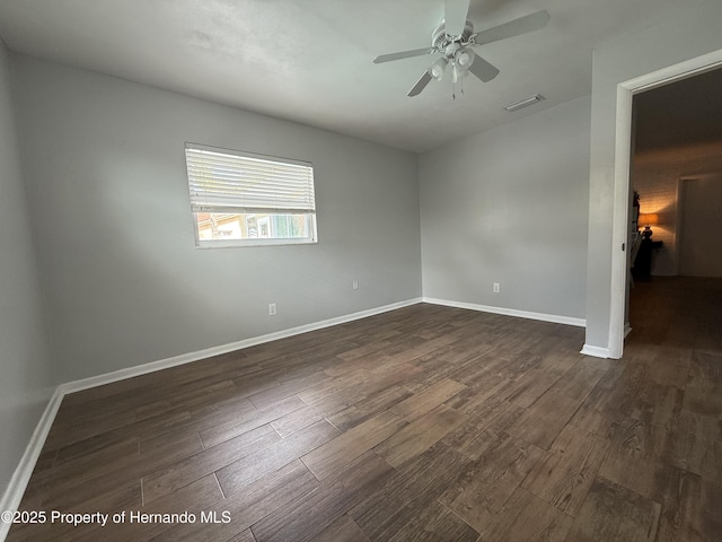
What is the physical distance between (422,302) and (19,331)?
14.6 feet

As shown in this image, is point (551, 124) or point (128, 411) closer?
point (128, 411)

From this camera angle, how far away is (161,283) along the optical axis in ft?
8.05

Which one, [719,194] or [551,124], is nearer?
[551,124]

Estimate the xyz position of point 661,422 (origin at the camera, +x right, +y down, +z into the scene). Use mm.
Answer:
(1654, 835, 1479)

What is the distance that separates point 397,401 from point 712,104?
16.2ft

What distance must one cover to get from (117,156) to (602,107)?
157 inches

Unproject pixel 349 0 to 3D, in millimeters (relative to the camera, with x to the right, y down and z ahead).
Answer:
(-70, -1595, 1586)

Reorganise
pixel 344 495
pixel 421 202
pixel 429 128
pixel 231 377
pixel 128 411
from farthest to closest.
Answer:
1. pixel 421 202
2. pixel 429 128
3. pixel 231 377
4. pixel 128 411
5. pixel 344 495

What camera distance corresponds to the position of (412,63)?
2.17m

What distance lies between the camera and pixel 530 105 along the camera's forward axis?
3.01 meters

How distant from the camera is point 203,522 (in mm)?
1067

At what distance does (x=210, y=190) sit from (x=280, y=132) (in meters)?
1.06

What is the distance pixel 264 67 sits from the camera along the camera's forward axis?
2.15 m

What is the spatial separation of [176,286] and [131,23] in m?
1.91

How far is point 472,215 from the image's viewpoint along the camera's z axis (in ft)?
13.1

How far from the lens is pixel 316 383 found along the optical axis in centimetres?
212

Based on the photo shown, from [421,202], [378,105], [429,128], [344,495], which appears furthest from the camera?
[421,202]

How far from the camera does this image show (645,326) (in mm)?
2953

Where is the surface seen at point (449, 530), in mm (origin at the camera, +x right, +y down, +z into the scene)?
(326, 952, 988)

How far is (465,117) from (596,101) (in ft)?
4.40

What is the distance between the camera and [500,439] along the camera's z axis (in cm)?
142

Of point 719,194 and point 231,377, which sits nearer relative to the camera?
point 231,377
